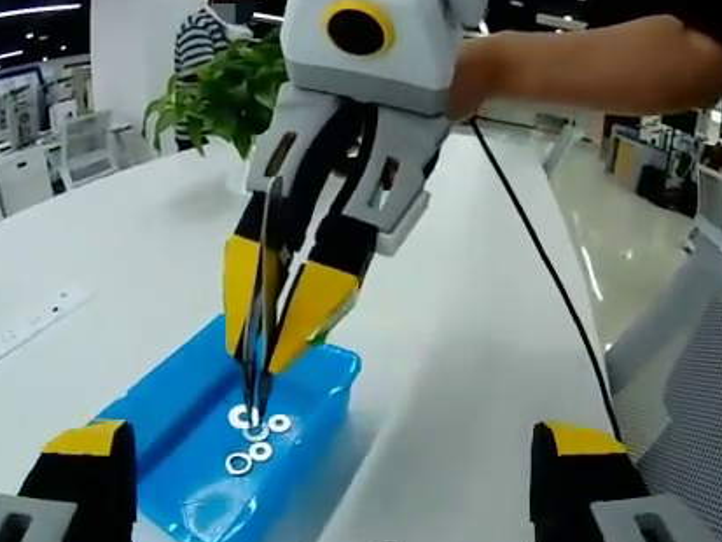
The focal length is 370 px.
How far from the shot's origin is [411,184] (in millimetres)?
150

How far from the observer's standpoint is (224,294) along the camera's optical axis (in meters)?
0.141

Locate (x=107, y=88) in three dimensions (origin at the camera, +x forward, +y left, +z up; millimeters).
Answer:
(2453, 2262, 1660)

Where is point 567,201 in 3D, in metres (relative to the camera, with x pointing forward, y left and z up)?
(3.544, -2.271, 0.733)

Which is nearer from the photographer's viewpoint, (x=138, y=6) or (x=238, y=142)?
(x=238, y=142)

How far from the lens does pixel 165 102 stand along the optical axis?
562 mm

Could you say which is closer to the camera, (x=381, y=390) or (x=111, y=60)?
(x=381, y=390)

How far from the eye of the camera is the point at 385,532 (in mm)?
184

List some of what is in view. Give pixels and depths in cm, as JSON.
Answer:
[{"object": "blue container", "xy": [193, 513], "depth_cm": 17.8}, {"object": "tweezers", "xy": [263, 355], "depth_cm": 13.7}]

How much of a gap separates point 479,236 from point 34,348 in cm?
63.6

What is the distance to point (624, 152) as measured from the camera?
395.4 centimetres

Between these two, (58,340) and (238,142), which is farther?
(238,142)

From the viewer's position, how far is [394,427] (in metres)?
0.259

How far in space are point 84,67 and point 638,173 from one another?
7832 mm

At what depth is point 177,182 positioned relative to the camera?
2.606 feet

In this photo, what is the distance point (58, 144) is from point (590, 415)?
9.714ft

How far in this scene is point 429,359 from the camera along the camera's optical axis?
1.076ft

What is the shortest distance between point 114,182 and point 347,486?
3.184 ft
